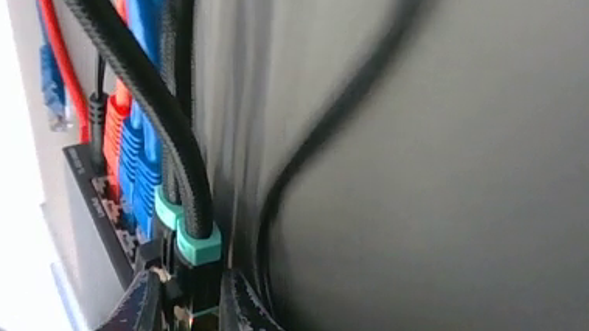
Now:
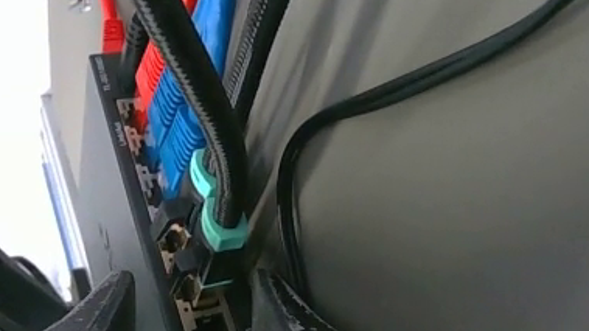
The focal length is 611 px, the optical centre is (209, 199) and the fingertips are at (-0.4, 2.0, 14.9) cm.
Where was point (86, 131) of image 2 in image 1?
[74, 222]
